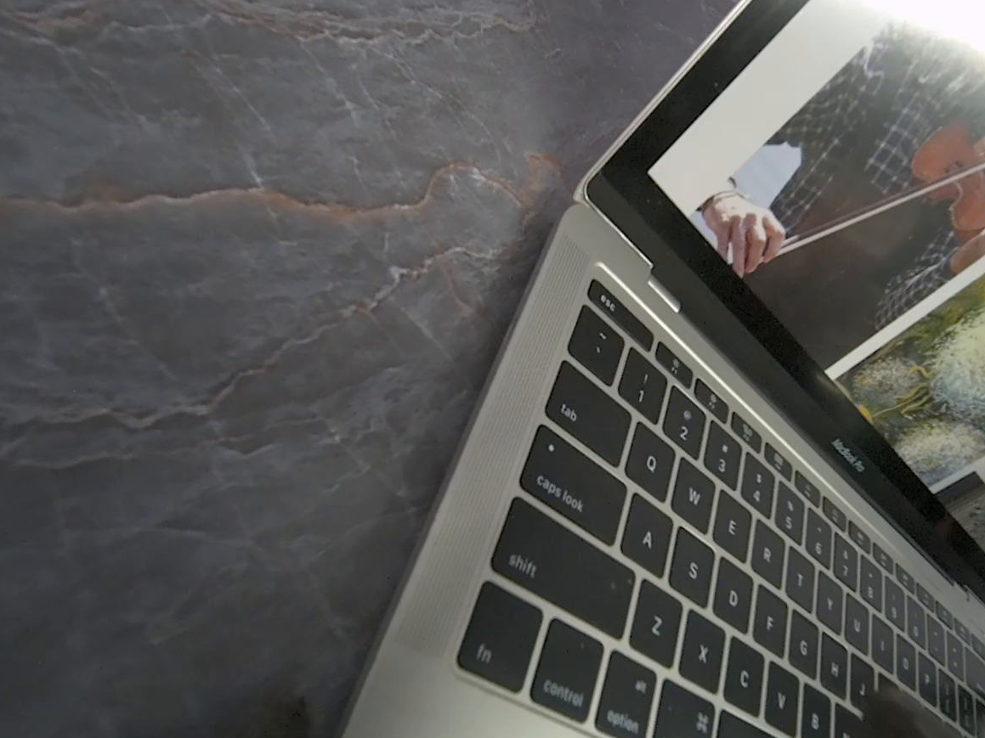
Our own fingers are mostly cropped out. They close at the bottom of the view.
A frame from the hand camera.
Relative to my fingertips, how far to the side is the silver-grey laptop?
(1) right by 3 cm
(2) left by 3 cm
1

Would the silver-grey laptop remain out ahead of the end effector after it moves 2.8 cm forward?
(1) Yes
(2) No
1

